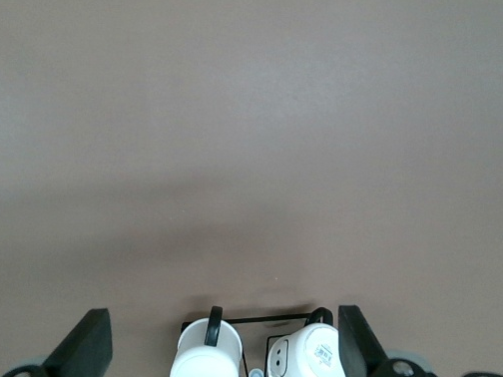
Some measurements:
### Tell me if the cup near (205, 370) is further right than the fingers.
nope

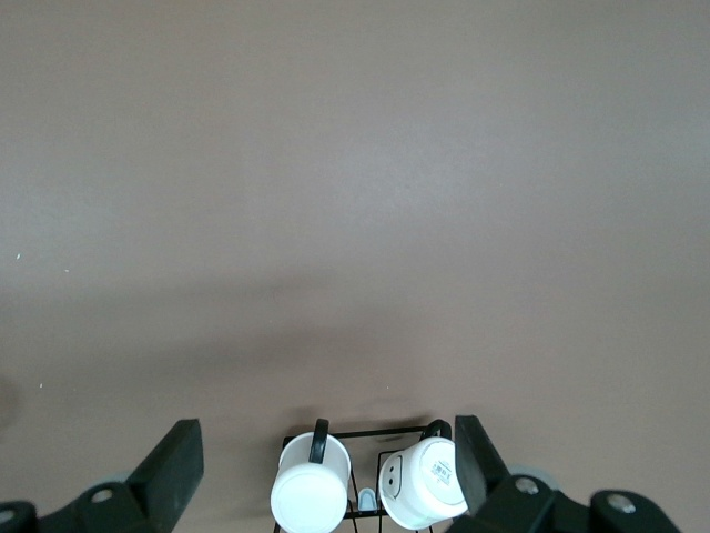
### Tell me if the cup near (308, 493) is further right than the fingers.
nope

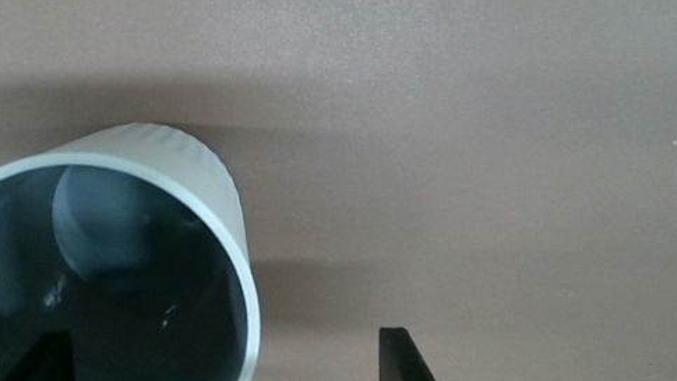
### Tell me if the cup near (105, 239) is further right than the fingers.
nope

